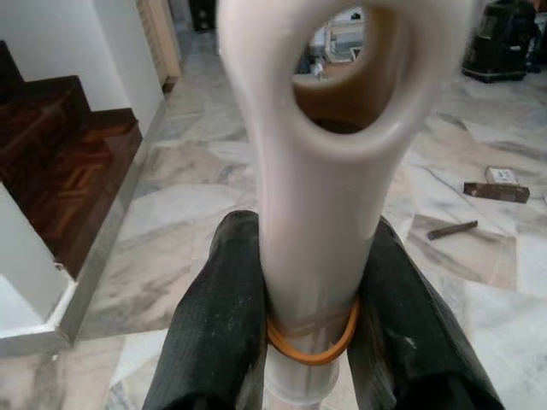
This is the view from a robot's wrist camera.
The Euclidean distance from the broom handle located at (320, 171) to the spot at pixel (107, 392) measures 38 in.
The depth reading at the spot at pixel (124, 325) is 37 in.
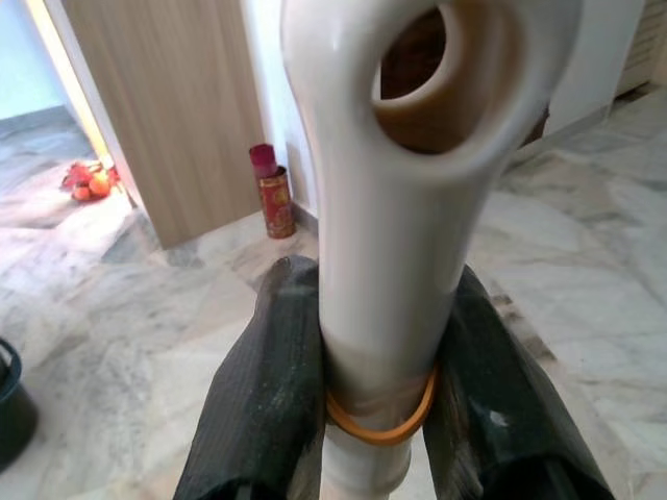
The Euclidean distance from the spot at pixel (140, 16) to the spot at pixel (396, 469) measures 49 in.
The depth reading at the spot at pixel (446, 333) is 3 in.
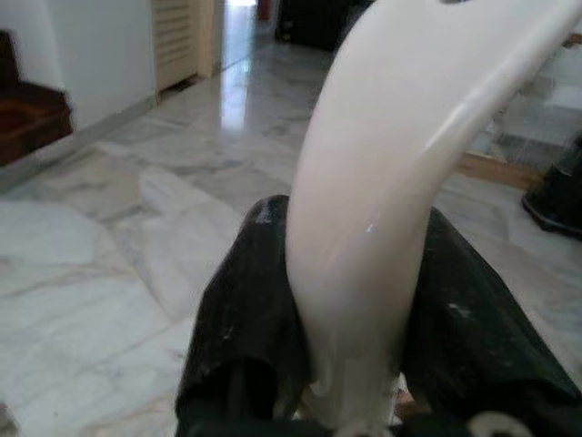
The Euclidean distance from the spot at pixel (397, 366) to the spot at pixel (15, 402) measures 37 in.
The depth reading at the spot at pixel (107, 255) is 40 in.
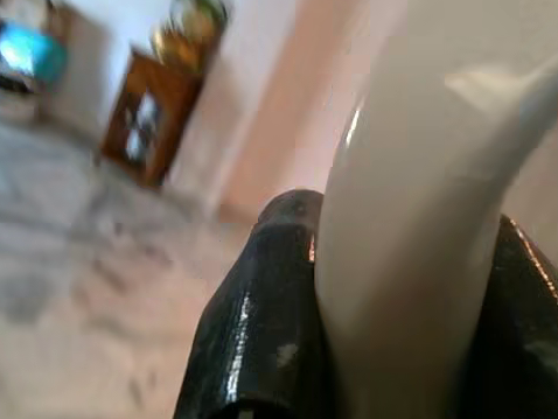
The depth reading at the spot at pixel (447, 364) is 2 in.
